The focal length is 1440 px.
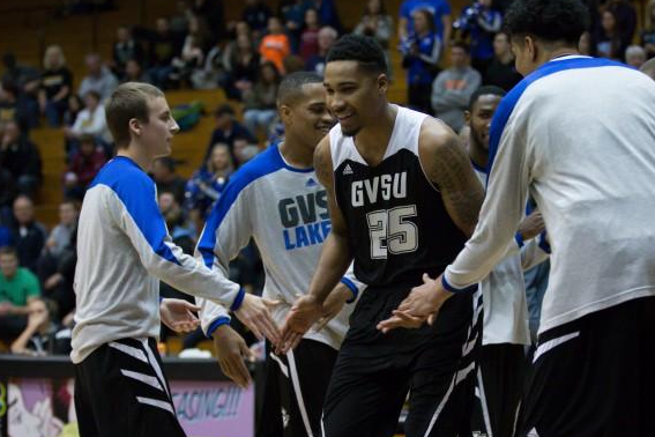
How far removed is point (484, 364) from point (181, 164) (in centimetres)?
1370

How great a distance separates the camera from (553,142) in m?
4.31

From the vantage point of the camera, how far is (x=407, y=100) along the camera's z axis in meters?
17.9

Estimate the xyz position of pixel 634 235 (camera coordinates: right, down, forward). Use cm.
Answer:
(89, 5, 415)

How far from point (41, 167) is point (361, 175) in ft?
53.4

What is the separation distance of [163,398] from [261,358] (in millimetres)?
6353

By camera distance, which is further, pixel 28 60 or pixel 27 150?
pixel 28 60

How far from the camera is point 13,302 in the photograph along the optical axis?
15986 millimetres

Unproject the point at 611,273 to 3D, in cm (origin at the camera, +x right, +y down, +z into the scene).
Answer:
(83, 16, 415)

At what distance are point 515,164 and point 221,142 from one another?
13204 millimetres

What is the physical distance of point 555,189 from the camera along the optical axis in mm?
4317

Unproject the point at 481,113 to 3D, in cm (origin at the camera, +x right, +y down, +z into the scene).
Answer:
(73, -50, 683)

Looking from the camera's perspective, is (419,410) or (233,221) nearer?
(419,410)

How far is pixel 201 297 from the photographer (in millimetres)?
5601

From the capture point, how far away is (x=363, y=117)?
5297mm

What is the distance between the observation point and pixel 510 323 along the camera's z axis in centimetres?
670

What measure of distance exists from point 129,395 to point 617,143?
7.10 ft

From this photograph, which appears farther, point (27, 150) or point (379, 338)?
point (27, 150)

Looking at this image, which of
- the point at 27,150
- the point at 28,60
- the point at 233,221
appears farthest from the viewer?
the point at 28,60

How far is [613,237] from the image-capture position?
164 inches

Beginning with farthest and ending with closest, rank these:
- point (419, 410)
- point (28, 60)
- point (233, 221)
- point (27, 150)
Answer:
point (28, 60) > point (27, 150) > point (233, 221) > point (419, 410)

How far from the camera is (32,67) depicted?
2335cm

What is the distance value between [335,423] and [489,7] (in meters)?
12.0
